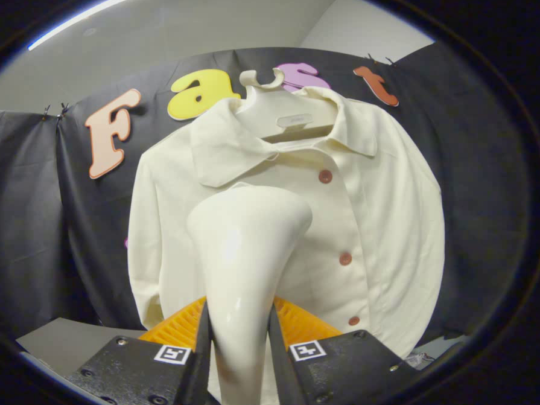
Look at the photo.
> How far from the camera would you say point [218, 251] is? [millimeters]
117 millimetres.
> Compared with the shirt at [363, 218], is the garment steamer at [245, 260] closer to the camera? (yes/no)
Yes.
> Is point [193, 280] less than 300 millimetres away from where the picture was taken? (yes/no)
Yes.
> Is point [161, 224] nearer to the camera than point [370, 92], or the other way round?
Point [161, 224].
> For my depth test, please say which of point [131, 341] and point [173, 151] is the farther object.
Point [173, 151].
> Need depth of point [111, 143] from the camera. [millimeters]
463 millimetres.
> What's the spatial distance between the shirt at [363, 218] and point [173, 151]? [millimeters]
219 millimetres.
